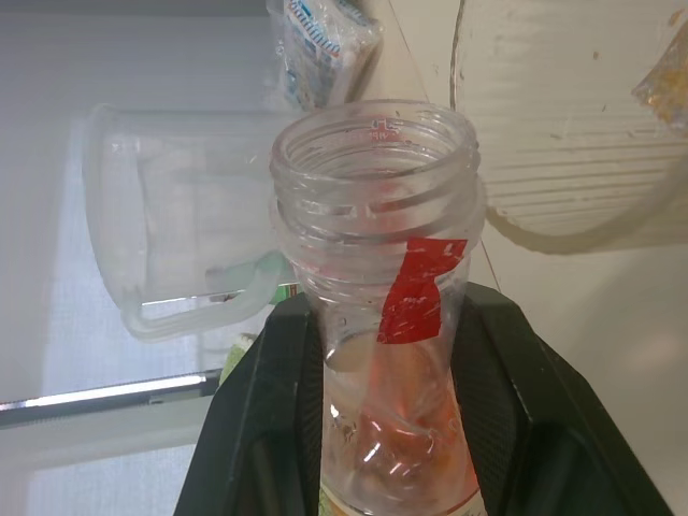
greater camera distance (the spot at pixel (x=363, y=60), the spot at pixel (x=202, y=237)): the spot at pixel (x=363, y=60)
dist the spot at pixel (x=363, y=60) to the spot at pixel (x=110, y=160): 0.26 meters
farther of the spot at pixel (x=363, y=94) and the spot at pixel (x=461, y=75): the spot at pixel (x=363, y=94)
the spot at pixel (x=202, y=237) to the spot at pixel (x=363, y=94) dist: 0.27 meters
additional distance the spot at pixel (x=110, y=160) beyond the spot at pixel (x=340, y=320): 0.26 meters
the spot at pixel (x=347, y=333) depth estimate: 0.08 meters
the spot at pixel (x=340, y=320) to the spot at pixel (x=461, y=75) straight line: 0.07 meters
